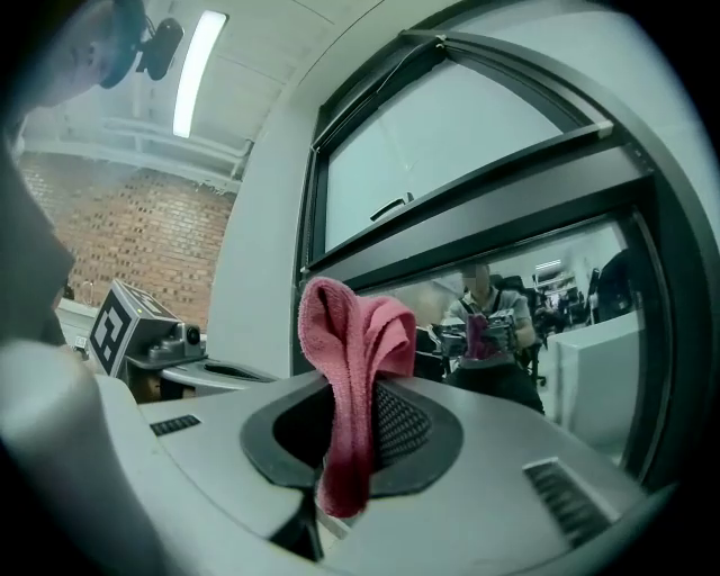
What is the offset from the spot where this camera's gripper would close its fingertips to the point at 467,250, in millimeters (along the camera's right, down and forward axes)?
(207, -119, 165)

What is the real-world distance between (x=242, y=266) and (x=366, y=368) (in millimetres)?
563

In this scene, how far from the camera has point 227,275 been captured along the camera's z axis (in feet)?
1.49

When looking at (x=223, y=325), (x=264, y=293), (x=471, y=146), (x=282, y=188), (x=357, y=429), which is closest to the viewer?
(x=357, y=429)

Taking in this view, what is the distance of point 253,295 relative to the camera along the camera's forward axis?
1.645 ft

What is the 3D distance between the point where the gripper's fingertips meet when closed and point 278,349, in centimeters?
50.6

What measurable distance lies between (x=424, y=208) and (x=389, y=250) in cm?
10.8

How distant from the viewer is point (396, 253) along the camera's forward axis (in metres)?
0.33

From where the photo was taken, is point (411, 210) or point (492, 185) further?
point (411, 210)

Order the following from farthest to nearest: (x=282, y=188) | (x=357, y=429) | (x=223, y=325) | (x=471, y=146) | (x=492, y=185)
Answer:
(x=282, y=188)
(x=223, y=325)
(x=471, y=146)
(x=492, y=185)
(x=357, y=429)

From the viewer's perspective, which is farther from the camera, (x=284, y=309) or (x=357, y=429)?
(x=284, y=309)

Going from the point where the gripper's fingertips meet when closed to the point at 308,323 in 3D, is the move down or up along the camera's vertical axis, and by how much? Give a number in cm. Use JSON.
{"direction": "up", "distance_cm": 3.1}

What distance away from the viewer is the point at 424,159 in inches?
15.12

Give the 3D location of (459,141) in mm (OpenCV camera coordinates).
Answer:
(261, -371, 313)

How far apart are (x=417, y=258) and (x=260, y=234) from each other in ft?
1.78

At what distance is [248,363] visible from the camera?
0.44m

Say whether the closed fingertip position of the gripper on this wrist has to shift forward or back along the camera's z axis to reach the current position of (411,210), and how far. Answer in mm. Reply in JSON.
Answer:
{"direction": "forward", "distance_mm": 202}

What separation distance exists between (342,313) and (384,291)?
35.9cm

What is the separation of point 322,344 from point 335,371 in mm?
17

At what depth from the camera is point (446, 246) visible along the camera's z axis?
0.27 meters

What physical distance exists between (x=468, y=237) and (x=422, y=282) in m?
0.16

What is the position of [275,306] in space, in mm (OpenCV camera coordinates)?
(-278, 67, 544)

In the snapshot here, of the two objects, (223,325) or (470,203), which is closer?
(470,203)

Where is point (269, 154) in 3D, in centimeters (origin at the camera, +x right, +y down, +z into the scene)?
(-41.8, -63.3, 63.8)

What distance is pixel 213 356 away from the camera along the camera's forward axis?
0.37 meters

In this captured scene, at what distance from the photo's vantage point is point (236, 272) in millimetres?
476

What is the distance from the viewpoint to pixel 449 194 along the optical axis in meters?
0.26
